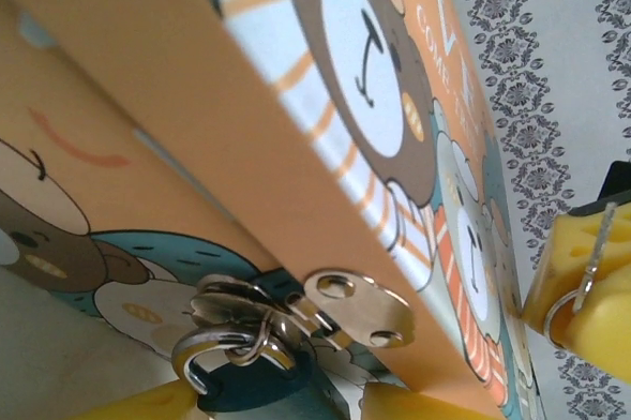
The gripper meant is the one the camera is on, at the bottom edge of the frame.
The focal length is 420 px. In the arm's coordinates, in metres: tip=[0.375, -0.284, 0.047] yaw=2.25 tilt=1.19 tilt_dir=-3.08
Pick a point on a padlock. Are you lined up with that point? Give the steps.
Padlock: at (267, 392)
Where the gripper would land if lowered vertically: (284, 401)
Gap right in the image ≈ -0.016 m
Gap up in the image ≈ 0.000 m
Image right, in the arm's axes = (cos(yaw), sin(yaw)) = (cos(2.25), sin(2.25)) = (-0.628, 0.778)
Image up, in the arm's axes = (-sin(yaw), cos(yaw)) = (-0.778, -0.628)
Move = gap right * image right + gap up * image up = -0.016 * (-0.628, 0.778) + 0.000 * (-0.778, -0.628) = (0.010, -0.012) m
Target = tip + move = (0.375, -0.284) + (0.010, -0.012) = (0.385, -0.296) m
Length of the move = sqrt(0.010^2 + (-0.012)^2) = 0.016 m
Lined up (within 0.02 m)? 0.016 < 0.02, so yes
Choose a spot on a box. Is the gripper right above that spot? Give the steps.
Box: at (267, 116)
Where the gripper would land if lowered vertically: (284, 401)
Gap right in the image ≈ -0.059 m
Gap up in the image ≈ 0.019 m
Image right, in the arm's axes = (cos(yaw), sin(yaw)) = (cos(2.25), sin(2.25)) = (-0.628, 0.778)
Image up, in the arm's axes = (-sin(yaw), cos(yaw)) = (-0.778, -0.628)
Move = gap right * image right + gap up * image up = -0.059 * (-0.628, 0.778) + 0.019 * (-0.778, -0.628) = (0.022, -0.058) m
Target = tip + move = (0.375, -0.284) + (0.022, -0.058) = (0.397, -0.342) m
Length of the move = sqrt(0.022^2 + (-0.058)^2) = 0.062 m
Lined up (within 0.02 m)? 0.062 >= 0.02, so no
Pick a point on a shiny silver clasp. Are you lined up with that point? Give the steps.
Shiny silver clasp: at (358, 314)
Where the gripper would land if lowered vertically: (284, 401)
Gap right in the image ≈ -0.031 m (as if seen from straight overhead; perspective puts the point's pixel right of the landing spot)
Gap up in the image ≈ 0.008 m
Image right, in the arm's axes = (cos(yaw), sin(yaw)) = (cos(2.25), sin(2.25)) = (-0.628, 0.778)
Image up, in the arm's axes = (-sin(yaw), cos(yaw)) = (-0.778, -0.628)
Move = gap right * image right + gap up * image up = -0.031 * (-0.628, 0.778) + 0.008 * (-0.778, -0.628) = (0.013, -0.029) m
Target = tip + move = (0.375, -0.284) + (0.013, -0.029) = (0.388, -0.313) m
Length of the move = sqrt(0.013^2 + (-0.029)^2) = 0.032 m
Lined up (within 0.02 m)? 0.032 >= 0.02, so no
